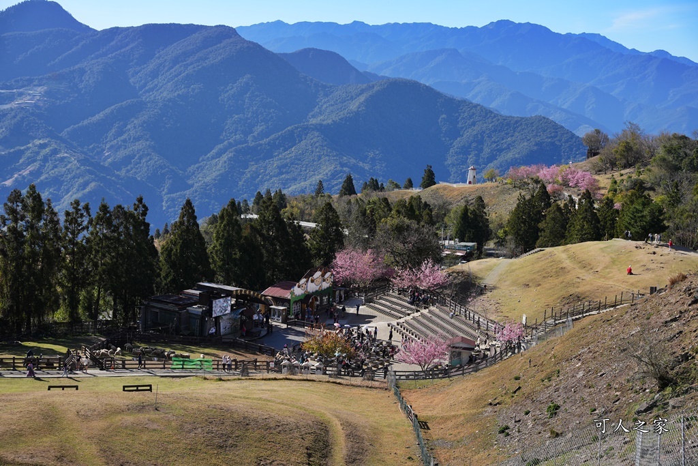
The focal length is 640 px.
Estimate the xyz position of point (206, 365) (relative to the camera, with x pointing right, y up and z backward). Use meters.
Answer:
(-9.39, -8.73, -42.41)

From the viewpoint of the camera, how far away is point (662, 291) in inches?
1444

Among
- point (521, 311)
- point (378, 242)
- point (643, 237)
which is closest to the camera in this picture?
point (521, 311)

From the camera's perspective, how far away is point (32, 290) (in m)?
50.1

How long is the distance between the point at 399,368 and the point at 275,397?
15.5 meters

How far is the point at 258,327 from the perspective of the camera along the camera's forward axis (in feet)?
196

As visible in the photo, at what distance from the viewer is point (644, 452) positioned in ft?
61.4

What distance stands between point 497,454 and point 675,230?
162 ft

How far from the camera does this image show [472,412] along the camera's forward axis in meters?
31.9

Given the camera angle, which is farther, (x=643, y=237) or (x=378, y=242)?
(x=378, y=242)

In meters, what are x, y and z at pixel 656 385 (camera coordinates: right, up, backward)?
(11.85, -5.85, -24.72)

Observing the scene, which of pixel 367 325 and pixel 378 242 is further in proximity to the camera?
pixel 378 242

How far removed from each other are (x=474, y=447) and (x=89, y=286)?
41.6m

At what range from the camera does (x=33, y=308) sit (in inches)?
1983

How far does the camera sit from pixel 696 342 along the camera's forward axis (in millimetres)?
26469

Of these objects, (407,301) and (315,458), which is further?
(407,301)

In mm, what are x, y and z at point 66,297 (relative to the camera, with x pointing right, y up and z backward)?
(-24502, -5556, -55688)

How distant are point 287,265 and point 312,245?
6861 millimetres

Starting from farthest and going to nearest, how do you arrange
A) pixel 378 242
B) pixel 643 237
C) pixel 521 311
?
pixel 378 242
pixel 643 237
pixel 521 311

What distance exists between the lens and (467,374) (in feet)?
134

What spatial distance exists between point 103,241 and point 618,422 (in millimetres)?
47686

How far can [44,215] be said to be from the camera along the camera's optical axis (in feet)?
176

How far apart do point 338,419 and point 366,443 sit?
8.11 ft
